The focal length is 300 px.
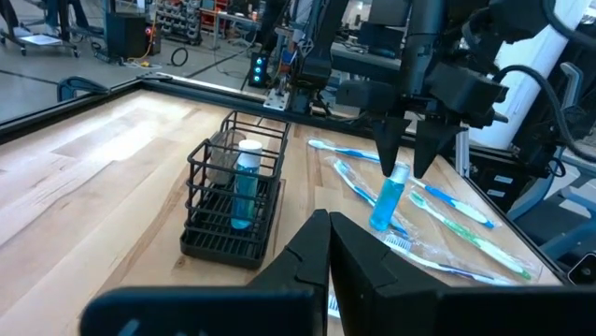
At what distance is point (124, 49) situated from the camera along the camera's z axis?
3759mm

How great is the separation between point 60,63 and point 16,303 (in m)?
4.100

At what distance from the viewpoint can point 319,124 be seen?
0.708m

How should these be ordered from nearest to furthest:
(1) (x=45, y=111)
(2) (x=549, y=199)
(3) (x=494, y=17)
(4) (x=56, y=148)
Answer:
(3) (x=494, y=17) → (4) (x=56, y=148) → (1) (x=45, y=111) → (2) (x=549, y=199)

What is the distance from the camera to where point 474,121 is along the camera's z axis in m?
0.336

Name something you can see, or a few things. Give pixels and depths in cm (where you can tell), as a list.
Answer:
- white cap (250, 152): 28.1 cm
- toothbrushing station (233, 201)

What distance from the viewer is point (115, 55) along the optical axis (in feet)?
12.419

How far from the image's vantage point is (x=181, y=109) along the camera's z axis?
620 millimetres

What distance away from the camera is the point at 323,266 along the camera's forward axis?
6.6cm

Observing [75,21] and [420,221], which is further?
[75,21]

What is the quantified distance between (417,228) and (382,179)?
0.134m

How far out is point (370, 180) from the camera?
51.3cm

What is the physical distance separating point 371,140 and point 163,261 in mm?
547

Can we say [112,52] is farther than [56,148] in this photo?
Yes

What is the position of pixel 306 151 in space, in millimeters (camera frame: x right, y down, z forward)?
(17, -32, 571)

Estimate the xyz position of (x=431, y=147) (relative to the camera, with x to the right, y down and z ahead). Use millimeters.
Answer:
(161, -25, 362)

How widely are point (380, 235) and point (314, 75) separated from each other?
396 millimetres

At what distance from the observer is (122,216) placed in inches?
12.31
